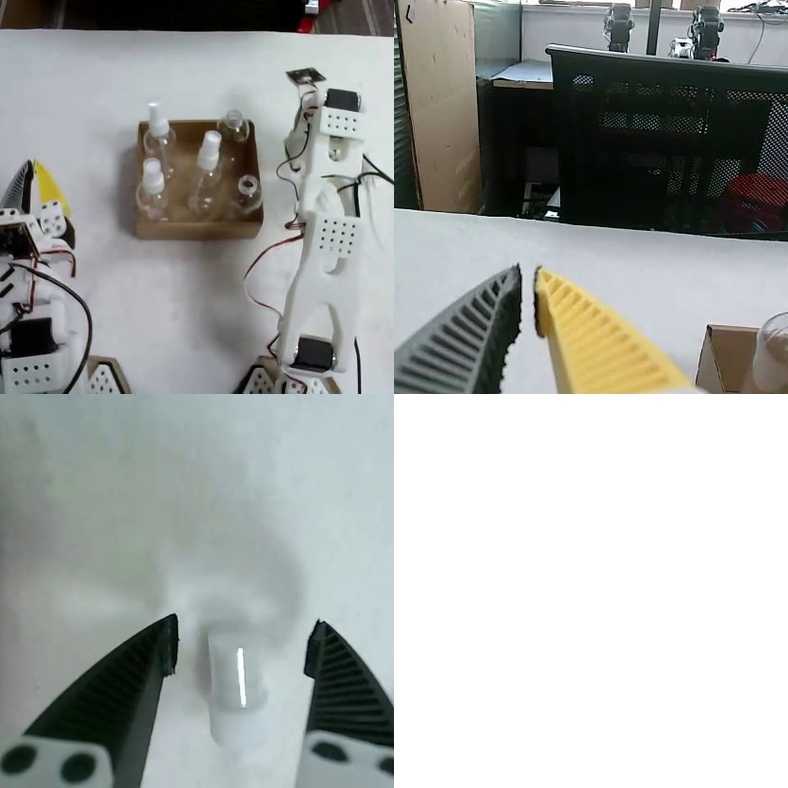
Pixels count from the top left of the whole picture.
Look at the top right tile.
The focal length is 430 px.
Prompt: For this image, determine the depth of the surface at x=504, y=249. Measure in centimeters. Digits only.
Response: 45.4

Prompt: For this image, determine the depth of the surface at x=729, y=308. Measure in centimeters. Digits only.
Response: 40.6

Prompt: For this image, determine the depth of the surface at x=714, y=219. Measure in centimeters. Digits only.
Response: 76.2

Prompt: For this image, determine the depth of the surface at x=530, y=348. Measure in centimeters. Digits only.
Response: 33.9

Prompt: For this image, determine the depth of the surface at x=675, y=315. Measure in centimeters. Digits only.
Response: 39.1

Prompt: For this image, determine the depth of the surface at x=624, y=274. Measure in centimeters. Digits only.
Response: 43.6

